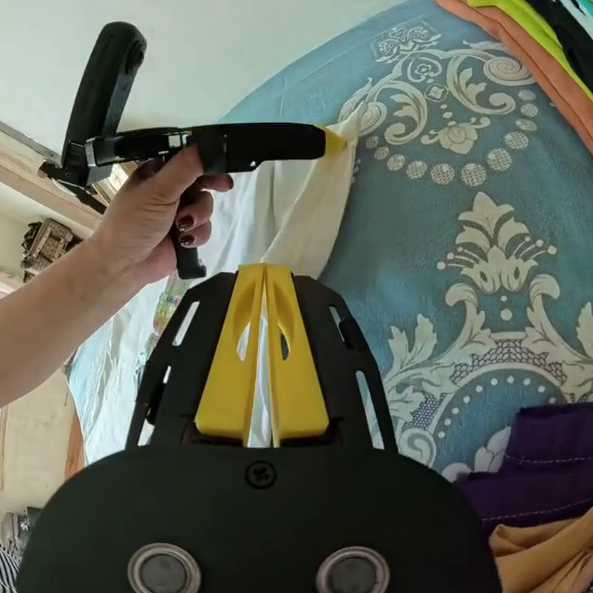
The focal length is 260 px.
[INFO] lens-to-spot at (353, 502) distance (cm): 4.4
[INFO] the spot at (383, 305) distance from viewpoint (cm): 17.3
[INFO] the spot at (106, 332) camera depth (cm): 66.1
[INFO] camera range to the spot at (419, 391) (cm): 13.8
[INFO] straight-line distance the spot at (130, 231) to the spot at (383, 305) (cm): 17.8
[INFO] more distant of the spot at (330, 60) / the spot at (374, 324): spot at (330, 60)
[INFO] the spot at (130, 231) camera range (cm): 14.8
